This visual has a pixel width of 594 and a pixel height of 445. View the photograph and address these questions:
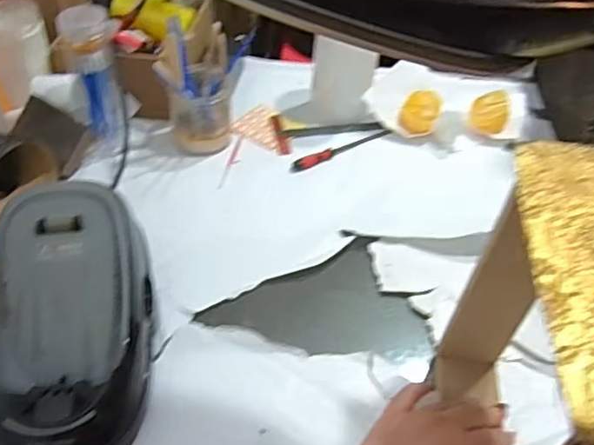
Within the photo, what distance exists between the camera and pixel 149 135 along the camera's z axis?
30.56 inches

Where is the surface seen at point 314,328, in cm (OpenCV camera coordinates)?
(1.6, 10.7, 57.1)

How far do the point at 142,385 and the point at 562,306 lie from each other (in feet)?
1.136

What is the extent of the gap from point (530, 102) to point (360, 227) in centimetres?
37.8

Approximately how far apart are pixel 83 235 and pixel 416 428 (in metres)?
0.344

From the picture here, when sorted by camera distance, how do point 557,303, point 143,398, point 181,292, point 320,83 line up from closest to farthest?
point 557,303 → point 143,398 → point 181,292 → point 320,83

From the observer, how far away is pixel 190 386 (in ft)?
1.664

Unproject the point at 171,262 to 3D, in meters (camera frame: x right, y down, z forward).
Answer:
(-0.139, 0.044, 0.608)

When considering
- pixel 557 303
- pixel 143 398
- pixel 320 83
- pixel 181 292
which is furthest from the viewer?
pixel 320 83

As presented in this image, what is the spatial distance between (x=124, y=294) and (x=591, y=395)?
0.370 m

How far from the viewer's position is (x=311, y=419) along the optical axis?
0.503 m

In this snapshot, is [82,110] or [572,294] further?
[82,110]

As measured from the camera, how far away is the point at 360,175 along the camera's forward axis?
29.30 inches

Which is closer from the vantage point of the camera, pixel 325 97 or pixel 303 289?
pixel 303 289

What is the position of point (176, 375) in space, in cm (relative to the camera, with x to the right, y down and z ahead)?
(-11.4, 14.4, 51.4)

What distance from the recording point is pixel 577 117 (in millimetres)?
768

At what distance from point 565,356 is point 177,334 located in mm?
362

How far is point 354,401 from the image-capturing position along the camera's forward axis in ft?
1.704

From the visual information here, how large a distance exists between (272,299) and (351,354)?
10.0 cm

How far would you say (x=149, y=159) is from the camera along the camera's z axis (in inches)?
28.94

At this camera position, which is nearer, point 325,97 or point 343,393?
point 343,393

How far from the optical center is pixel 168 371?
51.4 centimetres

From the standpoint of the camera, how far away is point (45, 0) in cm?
73.1
